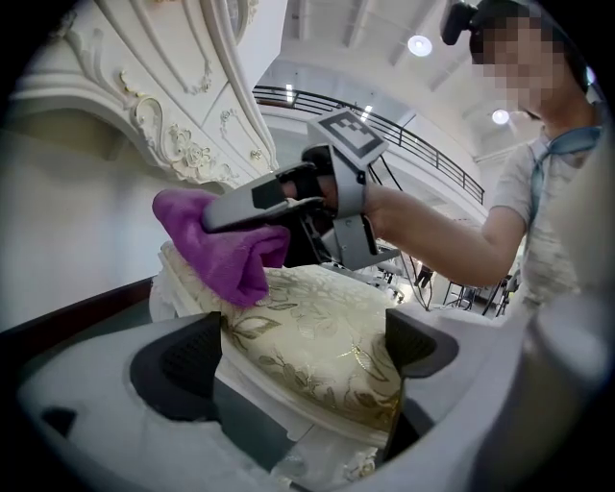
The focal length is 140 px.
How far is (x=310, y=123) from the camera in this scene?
12.0 cm

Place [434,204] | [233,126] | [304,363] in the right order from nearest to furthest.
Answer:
[304,363]
[233,126]
[434,204]

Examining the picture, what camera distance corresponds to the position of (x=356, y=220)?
13.3 centimetres

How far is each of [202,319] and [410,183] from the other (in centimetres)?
419.8

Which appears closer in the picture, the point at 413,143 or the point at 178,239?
the point at 178,239

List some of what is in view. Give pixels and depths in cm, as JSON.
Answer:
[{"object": "cloth", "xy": [224, 252], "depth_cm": 10.7}, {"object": "cushion", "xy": [317, 335], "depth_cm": 8.2}]

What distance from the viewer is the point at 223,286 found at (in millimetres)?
105

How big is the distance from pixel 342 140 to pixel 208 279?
0.552 feet

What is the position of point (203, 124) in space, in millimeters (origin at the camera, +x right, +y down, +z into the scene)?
(-179, -203, 176)

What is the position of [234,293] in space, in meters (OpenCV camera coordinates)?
(-0.056, 0.040, 0.102)

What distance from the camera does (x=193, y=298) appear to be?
0.328 ft

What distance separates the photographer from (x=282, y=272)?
0.584 ft

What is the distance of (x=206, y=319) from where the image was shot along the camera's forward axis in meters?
0.065

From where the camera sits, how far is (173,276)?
0.119 meters

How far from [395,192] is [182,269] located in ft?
0.800

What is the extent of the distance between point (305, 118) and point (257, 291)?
3.312 m

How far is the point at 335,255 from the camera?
0.452 feet

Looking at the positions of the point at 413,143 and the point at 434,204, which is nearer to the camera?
the point at 413,143
